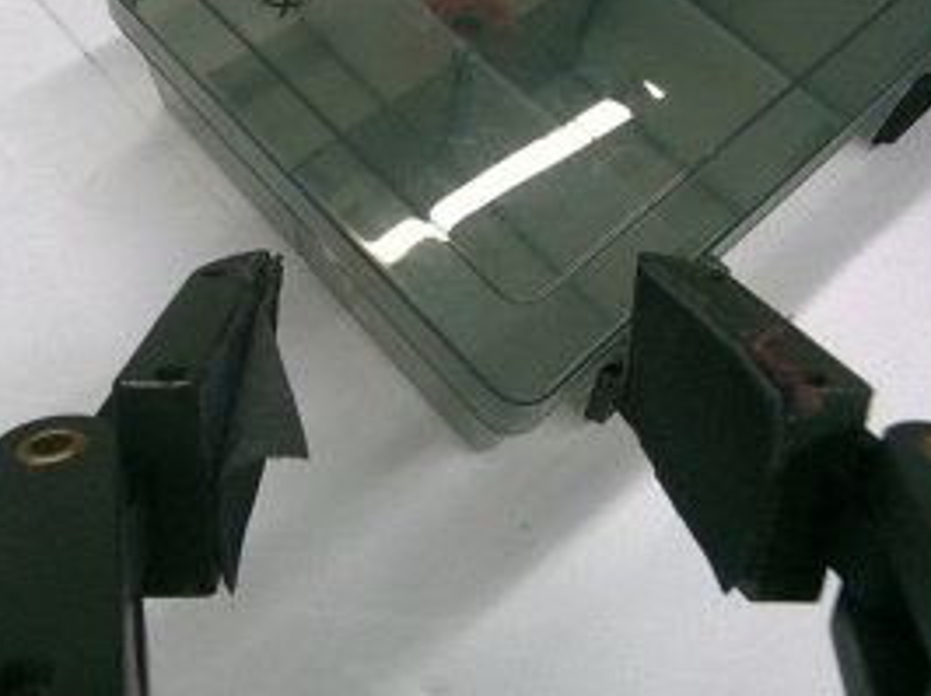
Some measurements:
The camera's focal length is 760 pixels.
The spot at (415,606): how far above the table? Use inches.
0.0 inches
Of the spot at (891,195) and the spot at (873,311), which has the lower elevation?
the spot at (873,311)
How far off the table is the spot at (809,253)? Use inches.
2.2 inches
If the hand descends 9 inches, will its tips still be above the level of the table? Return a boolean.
false
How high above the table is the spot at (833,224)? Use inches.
2.6 inches
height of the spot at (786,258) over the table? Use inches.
2.1 inches
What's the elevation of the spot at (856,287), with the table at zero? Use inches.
2.3 inches
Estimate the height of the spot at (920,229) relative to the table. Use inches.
3.1 inches
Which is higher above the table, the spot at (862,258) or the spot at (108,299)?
the spot at (862,258)
